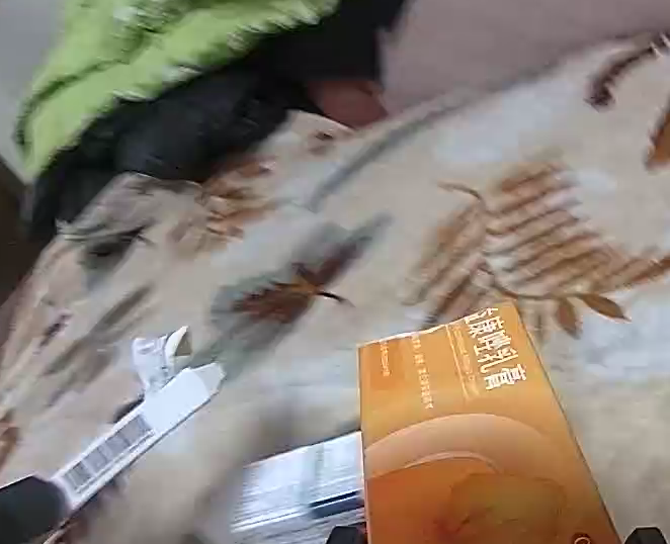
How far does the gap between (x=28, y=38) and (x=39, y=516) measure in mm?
1184

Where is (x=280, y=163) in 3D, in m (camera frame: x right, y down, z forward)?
(-0.057, -0.109, 0.622)

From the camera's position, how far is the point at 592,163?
0.333 metres

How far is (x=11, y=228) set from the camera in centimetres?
123.0

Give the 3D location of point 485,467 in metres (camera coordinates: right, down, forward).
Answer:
(0.029, 0.039, 0.117)

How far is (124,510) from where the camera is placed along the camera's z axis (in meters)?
0.364

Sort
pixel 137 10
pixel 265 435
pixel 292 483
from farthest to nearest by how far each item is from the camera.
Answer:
1. pixel 137 10
2. pixel 265 435
3. pixel 292 483

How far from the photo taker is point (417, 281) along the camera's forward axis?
34.5 centimetres

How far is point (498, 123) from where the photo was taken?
432 millimetres

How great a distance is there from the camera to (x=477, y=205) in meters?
0.366

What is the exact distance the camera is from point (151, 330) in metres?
0.520

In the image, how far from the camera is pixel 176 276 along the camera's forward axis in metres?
0.573

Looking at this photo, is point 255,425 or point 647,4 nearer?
point 255,425

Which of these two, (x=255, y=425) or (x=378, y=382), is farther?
(x=255, y=425)

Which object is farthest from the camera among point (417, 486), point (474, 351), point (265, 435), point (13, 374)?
point (13, 374)

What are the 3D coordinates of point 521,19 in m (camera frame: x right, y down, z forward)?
(0.142, -0.217, 0.478)

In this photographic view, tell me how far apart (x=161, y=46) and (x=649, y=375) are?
0.582m

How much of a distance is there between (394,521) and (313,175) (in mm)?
467

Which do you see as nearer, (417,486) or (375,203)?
(417,486)

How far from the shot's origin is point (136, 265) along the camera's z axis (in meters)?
0.645

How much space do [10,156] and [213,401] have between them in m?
1.119

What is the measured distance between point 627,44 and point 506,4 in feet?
0.356

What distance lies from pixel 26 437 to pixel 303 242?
33.9cm
